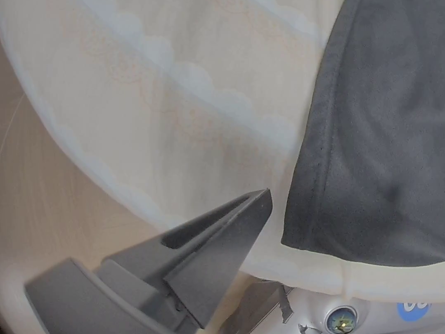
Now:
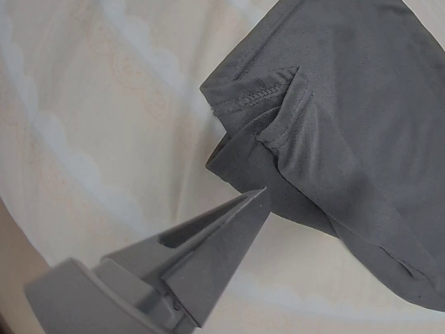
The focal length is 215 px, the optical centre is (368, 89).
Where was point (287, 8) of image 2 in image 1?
out of view
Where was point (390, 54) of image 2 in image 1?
[439, 9]
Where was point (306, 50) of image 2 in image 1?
[387, 6]
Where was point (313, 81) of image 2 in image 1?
[398, 28]
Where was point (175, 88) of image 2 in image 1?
[308, 33]
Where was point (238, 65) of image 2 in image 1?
[348, 17]
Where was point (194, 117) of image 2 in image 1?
[328, 53]
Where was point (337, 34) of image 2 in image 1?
out of view
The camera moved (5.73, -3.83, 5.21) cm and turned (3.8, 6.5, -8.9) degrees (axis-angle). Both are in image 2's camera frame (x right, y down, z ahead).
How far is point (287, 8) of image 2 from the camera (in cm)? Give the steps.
Match in image 1: out of view, so can't triangulate
Depth by eye ≈ 16.8 cm
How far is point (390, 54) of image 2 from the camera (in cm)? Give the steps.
Match in image 1: (439, 9)
Lens distortion: too large to triangulate
Depth by eye ≈ 25.4 cm
